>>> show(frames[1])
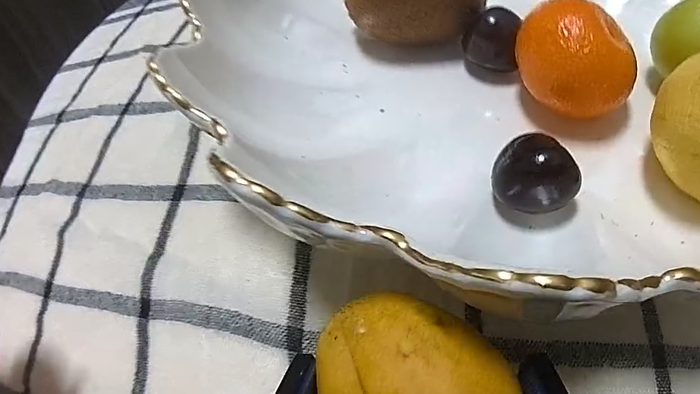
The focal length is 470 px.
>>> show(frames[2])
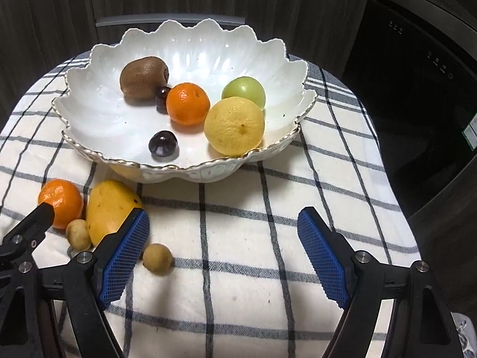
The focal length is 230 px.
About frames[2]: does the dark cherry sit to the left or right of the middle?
left
